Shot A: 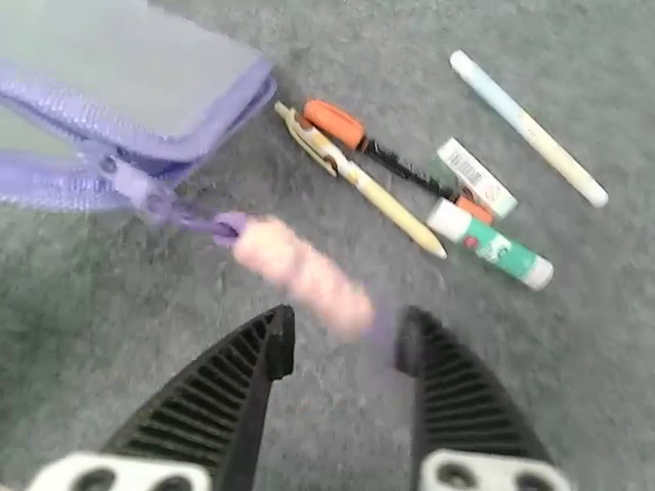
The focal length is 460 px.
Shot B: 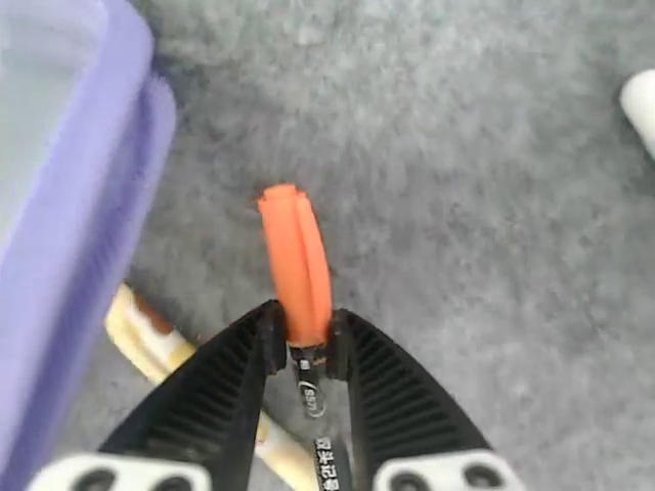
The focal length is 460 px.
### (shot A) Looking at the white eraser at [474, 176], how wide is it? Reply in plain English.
The estimated width of the white eraser at [474, 176] is 1.8 centimetres.

